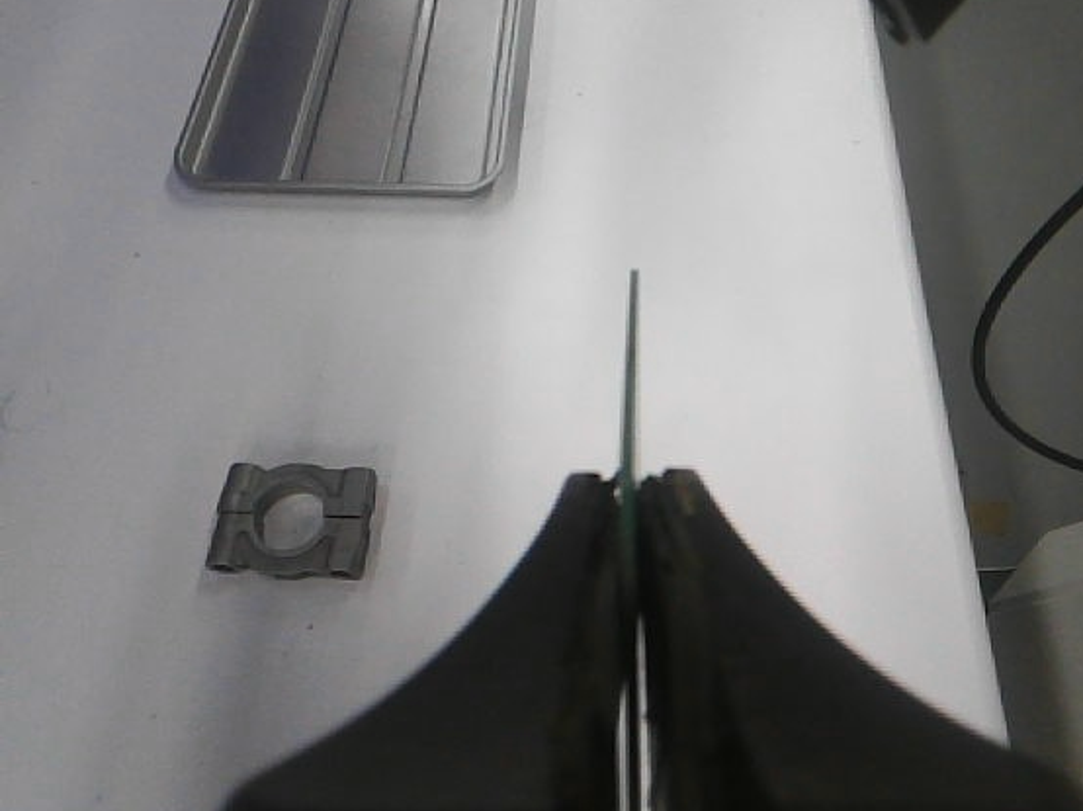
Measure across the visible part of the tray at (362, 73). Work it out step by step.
True size ≈ 14.8 cm
Edge pixels: (218, 37), (523, 45)
Apparent size = √((523 - 218)² + (45 - 37)²) = 305 px
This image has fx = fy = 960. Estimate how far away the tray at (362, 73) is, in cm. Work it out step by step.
Depth = focal length · true size / apparent size = 960 · 14.8 / 305 = 46.6 cm
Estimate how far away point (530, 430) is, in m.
0.37
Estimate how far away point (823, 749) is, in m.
0.06
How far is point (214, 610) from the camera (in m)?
0.33
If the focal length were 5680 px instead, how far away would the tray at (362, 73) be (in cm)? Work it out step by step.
Depth = focal length · true size / apparent size = 5680 · 14.8 / 305 = 275.6 cm
